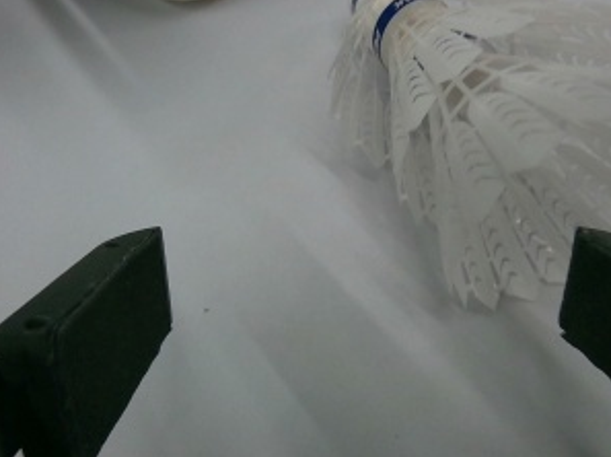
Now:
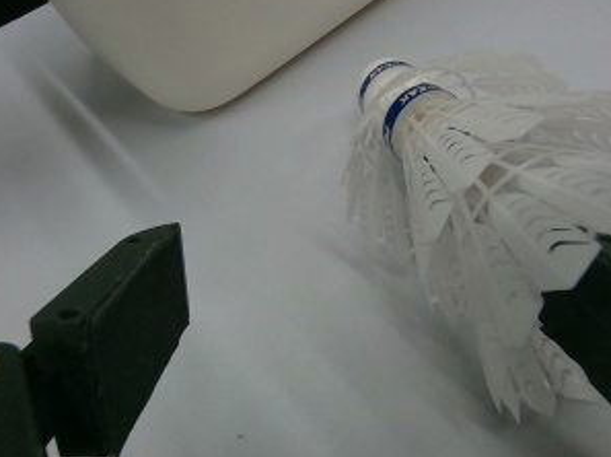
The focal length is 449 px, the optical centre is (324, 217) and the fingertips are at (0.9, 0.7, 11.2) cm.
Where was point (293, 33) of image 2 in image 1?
out of view
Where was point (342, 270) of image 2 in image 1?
[318, 172]
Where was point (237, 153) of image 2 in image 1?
[223, 48]
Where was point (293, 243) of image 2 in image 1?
[272, 142]
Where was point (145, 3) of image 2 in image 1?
out of view
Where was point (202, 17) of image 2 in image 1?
out of view
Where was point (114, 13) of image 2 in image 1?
out of view
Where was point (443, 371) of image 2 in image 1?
[403, 265]
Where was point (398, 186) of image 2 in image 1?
[380, 95]
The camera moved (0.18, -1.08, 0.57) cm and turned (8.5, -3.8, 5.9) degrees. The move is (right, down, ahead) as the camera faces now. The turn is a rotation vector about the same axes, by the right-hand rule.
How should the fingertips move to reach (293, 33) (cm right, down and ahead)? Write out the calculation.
Same point in image 1: out of view, so can't triangulate
Depth by eye ≈ 21.0 cm
Right of the camera = (x - centre x) × depth / focal length = (293 - 324) × 21.0 / 449 = -1.4 cm
Down from the camera = (y - centre y) × depth / focal length = (33 - 217) × 21.0 / 449 = -8.6 cm
Offset = (right, down, depth) - fingertips = (-1.4, -8.6, 21.0) - (0.9, 0.7, 11.2) = (-2.3, -9.3, 9.8) cm
Between the fingers? no
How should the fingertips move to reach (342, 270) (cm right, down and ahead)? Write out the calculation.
Same point in image 1: (318, 172)
Lens distortion: small
Without the rotation = (318, 172) rotated by (-8.5, 3.8, -5.9) degrees = (347, 238)
Shift in y = 238 - 270 = -32 px
Pixels from centre = 238 - 217 = 21 px
Depth = (focal length × move down - pixels from centre × move ahead) / shift = (449 × (-1.08) - 21 × 0.57) / (-32) = (-484.92 - 11.97) / (-32) = -496.89 / (-32) = 15.5 cm
Right of the camera = (x - centre x) × depth / focal length = (342 - 324) × 15.5 / 449 = 0.6 cm
Down from the camera = (y - centre y) × depth / focal length = (270 - 217) × 15.5 / 449 = 1.8 cm
Offset = (right, down, depth) - fingertips = (0.6, 1.8, 15.5) - (0.9, 0.7, 11.2) = (-0.3, 1.1, 4.3) cm
Between the fingers? no
